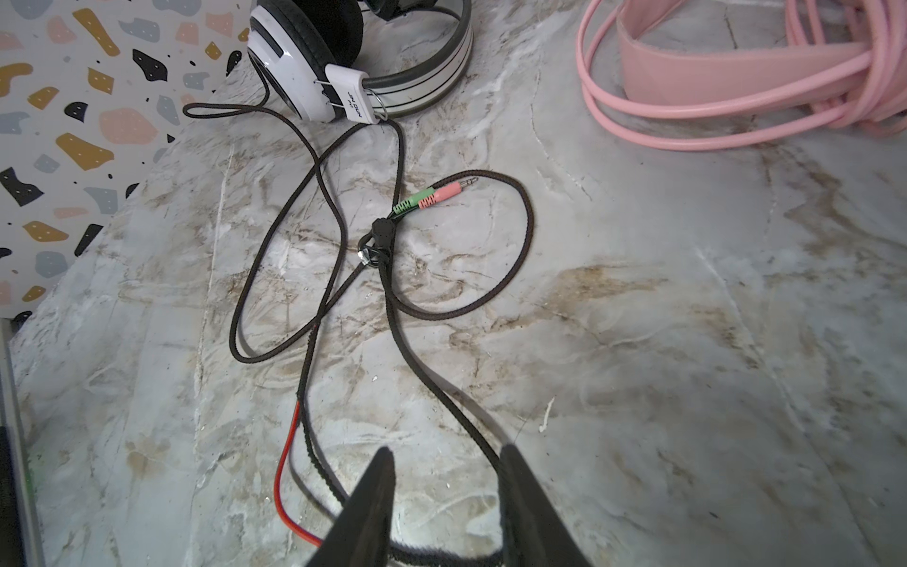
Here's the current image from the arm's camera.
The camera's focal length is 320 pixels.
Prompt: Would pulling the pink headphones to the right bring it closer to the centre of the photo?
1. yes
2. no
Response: 2

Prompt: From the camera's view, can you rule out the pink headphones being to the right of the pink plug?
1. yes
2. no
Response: 2

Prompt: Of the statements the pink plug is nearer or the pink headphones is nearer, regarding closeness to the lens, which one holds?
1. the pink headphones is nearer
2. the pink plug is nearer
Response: 1

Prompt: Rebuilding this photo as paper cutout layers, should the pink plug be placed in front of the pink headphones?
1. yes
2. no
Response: 2

